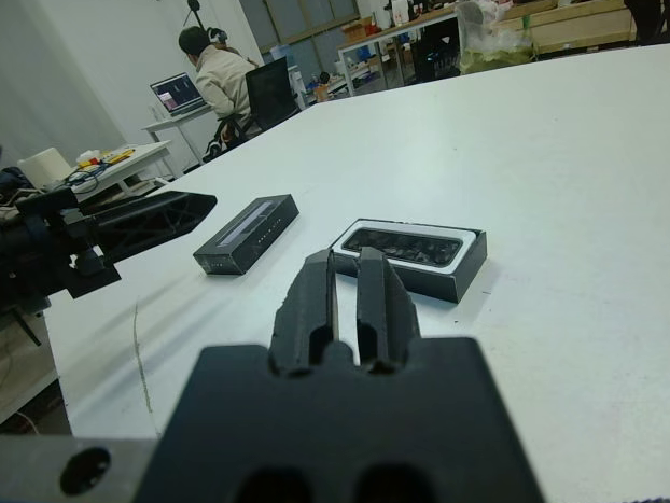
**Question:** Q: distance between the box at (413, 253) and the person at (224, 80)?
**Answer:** It's about 7.8 feet.

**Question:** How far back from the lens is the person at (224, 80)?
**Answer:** I'd estimate 7.1 feet.

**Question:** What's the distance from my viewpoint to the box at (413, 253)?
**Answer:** It's about 0.7 feet away.

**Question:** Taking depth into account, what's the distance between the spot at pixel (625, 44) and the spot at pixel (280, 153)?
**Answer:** About 8.2 feet.

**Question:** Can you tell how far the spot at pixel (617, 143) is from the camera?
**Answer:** The spot at pixel (617, 143) sits about 0.9 feet away.

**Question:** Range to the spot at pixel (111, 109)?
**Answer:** About 10.8 feet from the camera.

